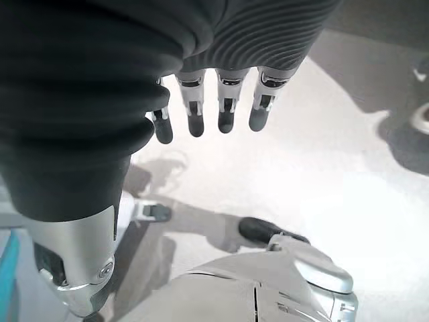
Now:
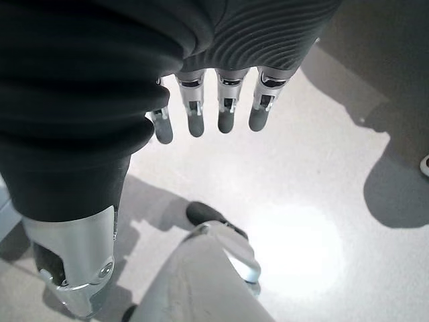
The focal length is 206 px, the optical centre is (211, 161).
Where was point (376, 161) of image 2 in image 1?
out of view
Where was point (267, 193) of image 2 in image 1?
[385, 266]
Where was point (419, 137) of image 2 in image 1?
out of view
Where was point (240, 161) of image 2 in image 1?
[338, 229]
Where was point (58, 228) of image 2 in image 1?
on the gripper
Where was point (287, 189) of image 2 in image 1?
[412, 258]
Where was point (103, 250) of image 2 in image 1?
on the gripper
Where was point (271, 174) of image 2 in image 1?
[384, 241]
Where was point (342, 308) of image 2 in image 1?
out of view
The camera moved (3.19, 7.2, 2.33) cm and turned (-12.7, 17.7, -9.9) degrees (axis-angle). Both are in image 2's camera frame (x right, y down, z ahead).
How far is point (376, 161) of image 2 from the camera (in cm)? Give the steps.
Match in image 1: out of view, so can't triangulate
Depth ≈ 52.8 cm
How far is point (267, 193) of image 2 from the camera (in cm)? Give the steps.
Match in image 1: (385, 266)
Lens distortion: small
Without the rotation = (385, 266) rotated by (12.7, -17.7, 9.9) degrees = (276, 219)
Parallax in y = 219 - 193 = 26 px
Pixels from centre = 219 - 161 = 58 px
Depth = (focal length · move down - pixels from centre · move ahead) / parallax = (206 · 7.2 - 58 · 2.33) / 26 = (1483.2 - 135.14) / 26 = 1348.06 / 26 = 51.8 cm
